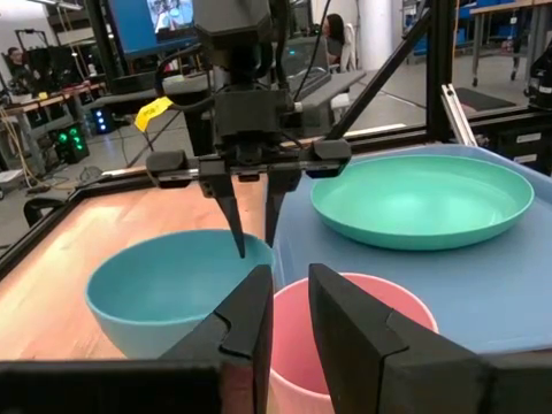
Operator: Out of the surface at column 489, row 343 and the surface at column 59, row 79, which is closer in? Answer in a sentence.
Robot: Of the surface at column 489, row 343 and the surface at column 59, row 79, the one in front from the camera's view is the surface at column 489, row 343.
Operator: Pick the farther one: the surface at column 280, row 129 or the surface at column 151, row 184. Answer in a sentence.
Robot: Given the surface at column 280, row 129 and the surface at column 151, row 184, the farther one from the lens is the surface at column 151, row 184.
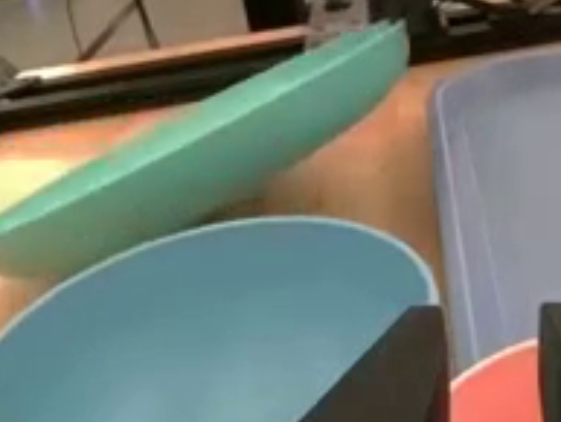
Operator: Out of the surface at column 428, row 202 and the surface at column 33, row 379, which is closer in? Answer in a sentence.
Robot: Of the surface at column 428, row 202 and the surface at column 33, row 379, the one in front from the camera's view is the surface at column 33, row 379.
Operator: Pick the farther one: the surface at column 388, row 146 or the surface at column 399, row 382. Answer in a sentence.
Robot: Given the surface at column 388, row 146 and the surface at column 399, row 382, the farther one from the lens is the surface at column 388, row 146.
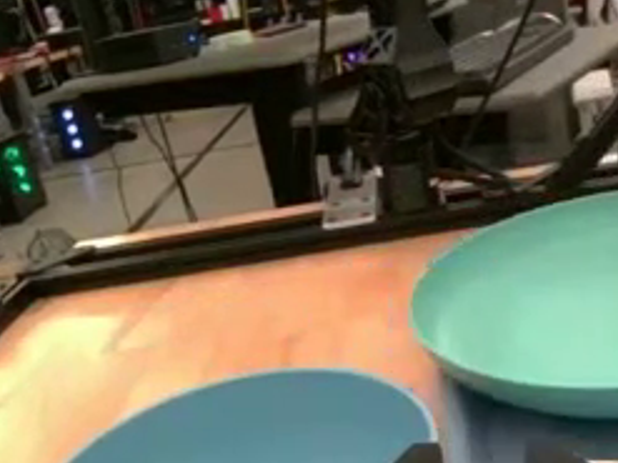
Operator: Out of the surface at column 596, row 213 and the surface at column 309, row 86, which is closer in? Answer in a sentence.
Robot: Of the surface at column 596, row 213 and the surface at column 309, row 86, the one in front from the camera's view is the surface at column 596, row 213.
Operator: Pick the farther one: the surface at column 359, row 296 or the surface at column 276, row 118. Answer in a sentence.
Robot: Given the surface at column 359, row 296 and the surface at column 276, row 118, the farther one from the lens is the surface at column 276, row 118.
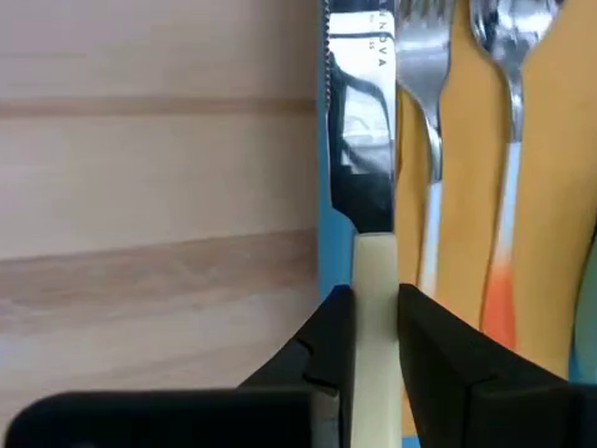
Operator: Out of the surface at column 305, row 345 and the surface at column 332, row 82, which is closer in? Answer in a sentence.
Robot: Of the surface at column 305, row 345 and the surface at column 332, row 82, the one in front from the camera's view is the surface at column 305, row 345.
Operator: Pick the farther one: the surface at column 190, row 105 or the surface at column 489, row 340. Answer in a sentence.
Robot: Given the surface at column 190, row 105 and the surface at column 489, row 340, the farther one from the lens is the surface at column 190, row 105.
